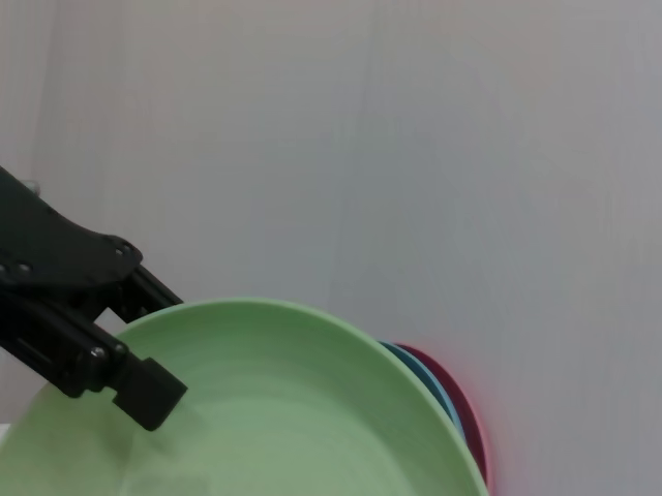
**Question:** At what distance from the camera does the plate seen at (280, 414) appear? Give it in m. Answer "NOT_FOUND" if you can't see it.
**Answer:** 0.276 m

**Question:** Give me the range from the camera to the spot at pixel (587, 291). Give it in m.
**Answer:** 0.454 m

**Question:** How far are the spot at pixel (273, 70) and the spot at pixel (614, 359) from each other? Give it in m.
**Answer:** 0.393 m

